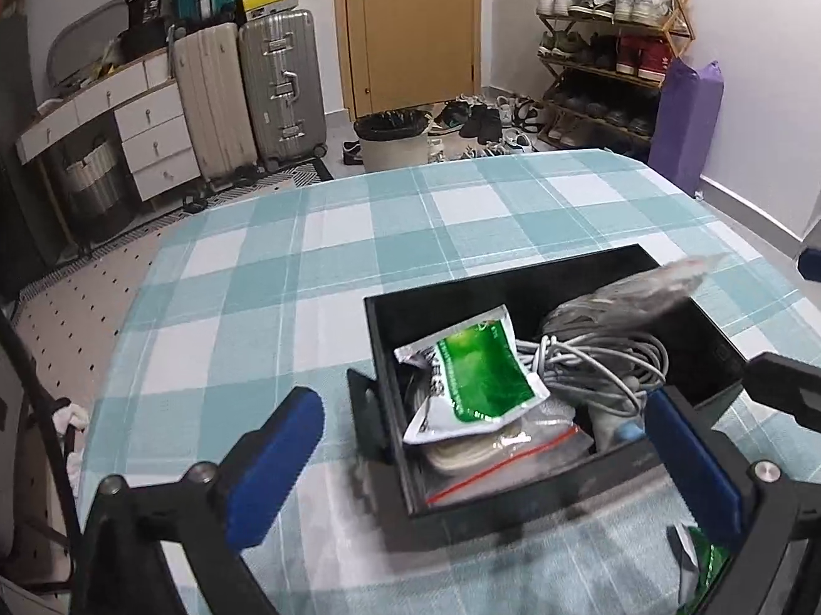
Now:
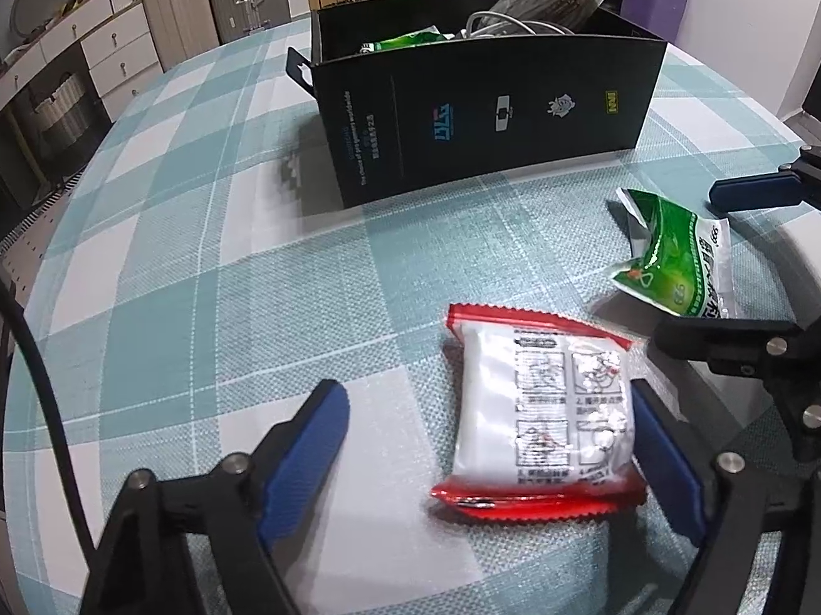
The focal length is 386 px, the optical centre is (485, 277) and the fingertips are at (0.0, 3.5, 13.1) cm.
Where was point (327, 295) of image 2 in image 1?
out of view
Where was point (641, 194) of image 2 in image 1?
[695, 532]
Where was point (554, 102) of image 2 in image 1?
[636, 460]
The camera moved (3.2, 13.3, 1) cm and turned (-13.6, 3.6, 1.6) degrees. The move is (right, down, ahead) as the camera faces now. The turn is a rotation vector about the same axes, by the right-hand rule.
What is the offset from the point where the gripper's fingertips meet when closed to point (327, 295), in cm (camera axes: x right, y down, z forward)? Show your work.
Match in image 1: out of view, so can't triangulate
Estimated depth ≈ 14.6 cm
Right of the camera ≈ -6.4 cm
Down from the camera ≈ 0.7 cm
Offset = (right, down, depth) - fingertips = (-6.4, 0.7, 14.6) - (0.0, 3.5, 13.1) = (-6.4, -2.8, 1.5) cm
Between the fingers? no
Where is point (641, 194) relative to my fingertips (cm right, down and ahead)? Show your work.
Match in image 1: (695, 532)
Lens distortion: too large to triangulate
Estimated depth ≈ 17.1 cm
Right of the camera ≈ 7.5 cm
Down from the camera ≈ -4.0 cm
Offset = (right, down, depth) - fingertips = (7.5, -4.0, 17.1) - (0.0, 3.5, 13.1) = (7.5, -7.5, 4.0) cm
Between the fingers? no
